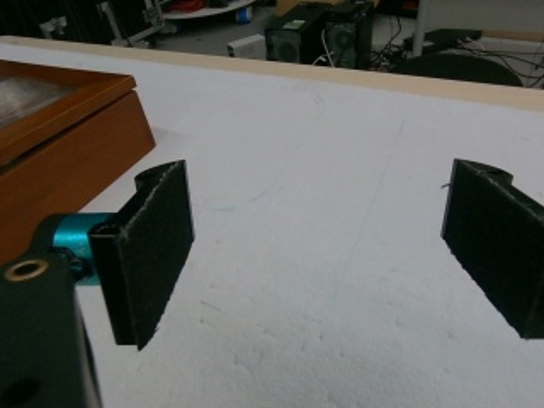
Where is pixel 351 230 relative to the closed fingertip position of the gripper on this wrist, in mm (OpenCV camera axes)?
(35, 10, 114)

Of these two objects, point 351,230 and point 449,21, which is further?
point 449,21

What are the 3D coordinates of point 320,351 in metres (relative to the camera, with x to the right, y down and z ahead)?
(0.023, 0.069, 0.172)

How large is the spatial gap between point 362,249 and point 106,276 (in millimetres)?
163

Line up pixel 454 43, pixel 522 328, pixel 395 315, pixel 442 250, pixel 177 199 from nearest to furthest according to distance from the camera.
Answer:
pixel 522 328, pixel 177 199, pixel 395 315, pixel 442 250, pixel 454 43

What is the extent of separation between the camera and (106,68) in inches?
18.32

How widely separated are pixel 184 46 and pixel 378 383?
2.63 metres

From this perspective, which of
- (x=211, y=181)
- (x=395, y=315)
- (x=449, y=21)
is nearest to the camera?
(x=395, y=315)

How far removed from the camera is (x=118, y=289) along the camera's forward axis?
76mm

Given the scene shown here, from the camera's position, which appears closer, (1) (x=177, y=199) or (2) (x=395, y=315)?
(1) (x=177, y=199)

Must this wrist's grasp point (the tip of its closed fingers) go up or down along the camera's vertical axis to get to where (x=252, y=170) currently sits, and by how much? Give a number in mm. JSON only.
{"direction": "up", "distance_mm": 31}

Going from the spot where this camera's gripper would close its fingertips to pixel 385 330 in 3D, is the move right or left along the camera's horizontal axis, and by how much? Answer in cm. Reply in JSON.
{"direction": "right", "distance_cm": 4.0}

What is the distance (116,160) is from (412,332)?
0.775ft

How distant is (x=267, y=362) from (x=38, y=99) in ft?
0.86

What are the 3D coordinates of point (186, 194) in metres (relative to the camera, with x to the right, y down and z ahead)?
(-0.025, -0.003, 0.111)

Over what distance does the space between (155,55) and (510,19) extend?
149.4 cm

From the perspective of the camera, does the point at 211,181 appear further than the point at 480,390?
Yes

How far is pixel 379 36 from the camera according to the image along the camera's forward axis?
220.8 centimetres

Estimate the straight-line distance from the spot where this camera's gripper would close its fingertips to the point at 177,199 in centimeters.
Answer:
4.2

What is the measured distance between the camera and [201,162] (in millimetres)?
296

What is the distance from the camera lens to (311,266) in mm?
209

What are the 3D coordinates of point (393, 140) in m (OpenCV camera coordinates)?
(0.097, -0.051, 0.290)

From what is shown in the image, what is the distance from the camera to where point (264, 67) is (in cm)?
46.4

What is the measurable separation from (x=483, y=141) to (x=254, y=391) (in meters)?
0.24

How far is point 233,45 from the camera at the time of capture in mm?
1955

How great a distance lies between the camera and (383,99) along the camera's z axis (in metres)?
0.34

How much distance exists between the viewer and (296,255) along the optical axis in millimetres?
216
